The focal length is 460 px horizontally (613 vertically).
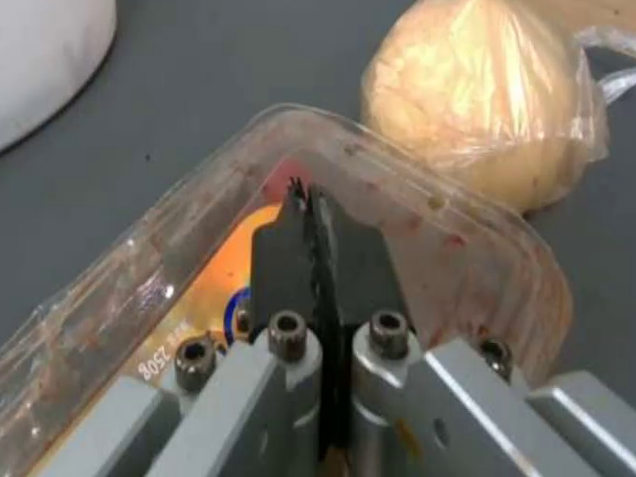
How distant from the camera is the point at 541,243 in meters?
0.173

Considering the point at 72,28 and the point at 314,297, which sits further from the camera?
the point at 72,28

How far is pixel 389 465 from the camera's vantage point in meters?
0.095

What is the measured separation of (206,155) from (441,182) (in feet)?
0.372

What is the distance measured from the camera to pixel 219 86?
0.811ft

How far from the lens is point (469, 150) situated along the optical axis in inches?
6.22

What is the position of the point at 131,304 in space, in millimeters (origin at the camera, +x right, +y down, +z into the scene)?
(-73, 19, 175)

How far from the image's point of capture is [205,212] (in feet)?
0.610

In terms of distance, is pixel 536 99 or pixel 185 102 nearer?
pixel 536 99

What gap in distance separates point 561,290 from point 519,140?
42mm

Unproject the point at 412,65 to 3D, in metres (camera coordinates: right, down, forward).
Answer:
(0.034, -0.047, 0.168)

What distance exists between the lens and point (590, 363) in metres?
0.155

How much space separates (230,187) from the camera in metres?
0.191

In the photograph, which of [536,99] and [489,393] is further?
[536,99]

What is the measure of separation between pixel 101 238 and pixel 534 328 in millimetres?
172

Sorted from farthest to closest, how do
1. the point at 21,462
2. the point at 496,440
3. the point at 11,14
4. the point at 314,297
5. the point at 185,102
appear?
the point at 185,102 > the point at 11,14 > the point at 21,462 > the point at 314,297 > the point at 496,440

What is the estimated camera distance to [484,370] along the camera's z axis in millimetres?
82

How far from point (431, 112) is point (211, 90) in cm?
13.2

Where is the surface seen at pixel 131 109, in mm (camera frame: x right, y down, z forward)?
(-102, -53, 239)

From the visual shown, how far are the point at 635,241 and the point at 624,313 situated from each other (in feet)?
0.090

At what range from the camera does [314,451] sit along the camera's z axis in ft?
0.313

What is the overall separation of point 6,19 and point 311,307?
0.583 ft

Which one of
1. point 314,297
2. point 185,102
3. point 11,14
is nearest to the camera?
point 314,297
